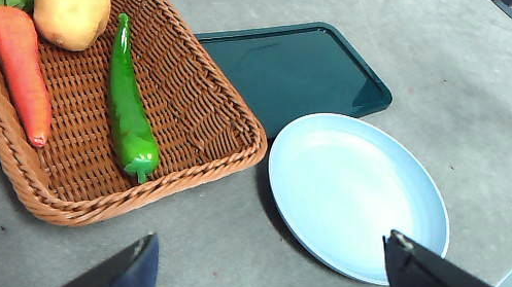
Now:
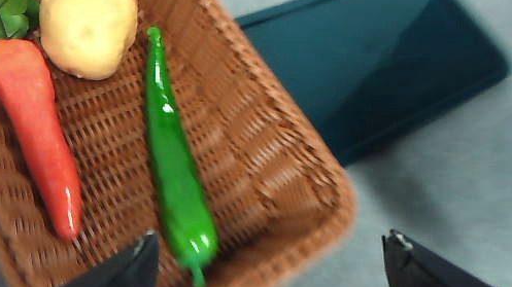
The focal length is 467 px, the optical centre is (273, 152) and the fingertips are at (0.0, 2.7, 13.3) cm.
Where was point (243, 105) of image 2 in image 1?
[186, 79]
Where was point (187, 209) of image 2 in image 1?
[138, 133]
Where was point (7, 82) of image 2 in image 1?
[4, 34]
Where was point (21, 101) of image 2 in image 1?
[13, 47]
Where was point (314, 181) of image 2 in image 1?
[237, 129]
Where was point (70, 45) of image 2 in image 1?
[58, 15]
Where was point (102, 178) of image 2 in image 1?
[68, 118]
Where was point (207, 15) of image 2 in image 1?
[165, 16]
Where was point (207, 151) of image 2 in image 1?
[154, 114]
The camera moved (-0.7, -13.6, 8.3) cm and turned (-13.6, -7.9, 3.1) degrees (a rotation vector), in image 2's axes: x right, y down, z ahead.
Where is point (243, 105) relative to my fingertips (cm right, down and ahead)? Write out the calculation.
Match in image 1: (186, 79)
Lens distortion: small
Corrected for the turn = (186, 79) rotated by (13.6, 7.9, -3.1) degrees = (241, -36)
Parallax in y = -36 − 105 = -141 px
Pixels from centre = -36 − 152 = -188 px
Depth = (focal length × move down − pixels from centre × move ahead) ÷ parallax = (467 × (-13.6) − (-188) × 8.3) ÷ (-141) = (-6351.2 − (-1560.4)) ÷ (-141) = -4790.8 ÷ (-141) = 34.0 cm
Right of the camera = (x − centre x) × depth ÷ focal length = (243 − 273) × 34.0 ÷ 467 = -2.2 cm
Down from the camera = (y − centre y) × depth ÷ focal length = (105 − 152) × 34.0 ÷ 467 = -3.4 cm
Offset = (right, down, depth) − fingertips = (-2.2, -3.4, 34.0) − (0.0, 2.7, 13.3) = (-2.2, -6.1, 20.7) cm
Between the fingers? no
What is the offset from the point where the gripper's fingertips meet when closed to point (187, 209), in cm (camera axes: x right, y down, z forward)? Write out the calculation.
Match in image 1: (138, 133)
Lens distortion: small
Corrected for the turn = (138, 133) rotated by (13.6, 7.9, -3.1) degrees = (198, 27)
Parallax in y = 27 − 209 = -182 px
Pixels from centre = 27 − 152 = -125 px
Depth = (focal length × move down − pixels from centre × move ahead) ÷ parallax = (467 × (-13.6) − (-125) × 8.3) ÷ (-182) = (-6351.2 − (-1037.5)) ÷ (-182) = -5313.7 ÷ (-182) = 29.2 cm
Right of the camera = (x − centre x) × depth ÷ focal length = (187 − 273) × 29.2 ÷ 467 = -5.4 cm
Down from the camera = (y − centre y) × depth ÷ focal length = (209 − 152) × 29.2 ÷ 467 = 3.6 cm
Offset = (right, down, depth) − fingertips = (-5.4, 3.6, 29.2) − (0.0, 2.7, 13.3) = (-5.4, 0.9, 15.9) cm
Between the fingers? no
